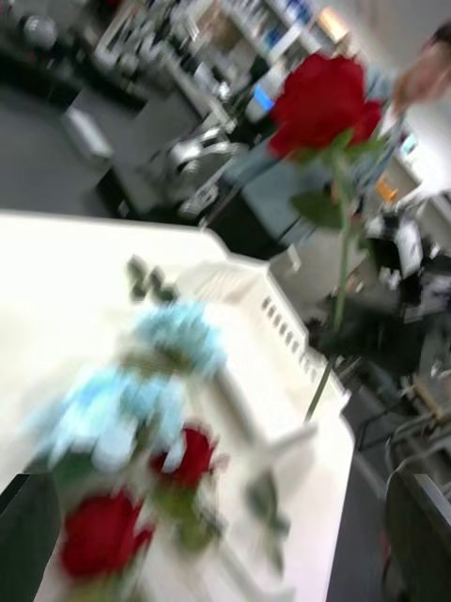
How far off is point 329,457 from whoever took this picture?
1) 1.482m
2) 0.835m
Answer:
2
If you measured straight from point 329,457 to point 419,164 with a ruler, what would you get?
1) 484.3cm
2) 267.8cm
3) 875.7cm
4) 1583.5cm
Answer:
1
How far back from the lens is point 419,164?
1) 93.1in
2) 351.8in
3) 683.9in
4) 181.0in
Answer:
4
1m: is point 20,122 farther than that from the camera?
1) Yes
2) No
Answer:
1
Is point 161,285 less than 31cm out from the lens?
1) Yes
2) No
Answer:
2
